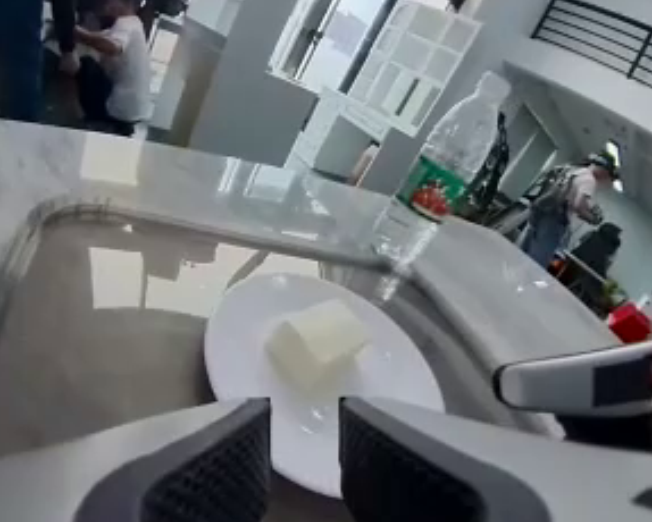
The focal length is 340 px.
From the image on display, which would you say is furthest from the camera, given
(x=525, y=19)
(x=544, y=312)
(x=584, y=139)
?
(x=584, y=139)

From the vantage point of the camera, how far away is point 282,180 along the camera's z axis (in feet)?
1.433

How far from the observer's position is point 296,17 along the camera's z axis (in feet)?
9.184

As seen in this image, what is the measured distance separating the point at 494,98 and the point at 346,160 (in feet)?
10.072

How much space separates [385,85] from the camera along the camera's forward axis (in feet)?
9.952

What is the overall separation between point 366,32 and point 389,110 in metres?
1.068

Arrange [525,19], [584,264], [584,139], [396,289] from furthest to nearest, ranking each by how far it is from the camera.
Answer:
1. [584,139]
2. [525,19]
3. [584,264]
4. [396,289]

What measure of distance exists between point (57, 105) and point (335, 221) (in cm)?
226.4

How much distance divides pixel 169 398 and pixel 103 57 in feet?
6.593

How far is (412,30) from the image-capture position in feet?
8.955

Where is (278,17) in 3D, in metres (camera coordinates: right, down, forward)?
(-0.207, -1.104, 1.308)

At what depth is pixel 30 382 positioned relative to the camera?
113 mm

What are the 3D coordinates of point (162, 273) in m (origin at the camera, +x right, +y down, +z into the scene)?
(-0.103, 0.009, 0.203)

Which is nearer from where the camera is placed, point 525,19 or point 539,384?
point 539,384

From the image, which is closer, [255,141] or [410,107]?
[255,141]

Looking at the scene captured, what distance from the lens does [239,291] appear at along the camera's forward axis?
21.0 centimetres

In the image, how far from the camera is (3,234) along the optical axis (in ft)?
0.498

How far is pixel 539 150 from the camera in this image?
18.494 feet

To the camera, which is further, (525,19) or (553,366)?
(525,19)

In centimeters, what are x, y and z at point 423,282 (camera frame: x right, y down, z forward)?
(10.9, 2.5, 37.7)

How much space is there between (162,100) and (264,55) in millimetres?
954

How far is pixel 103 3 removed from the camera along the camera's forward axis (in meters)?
1.546

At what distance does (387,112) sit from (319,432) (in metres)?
3.330
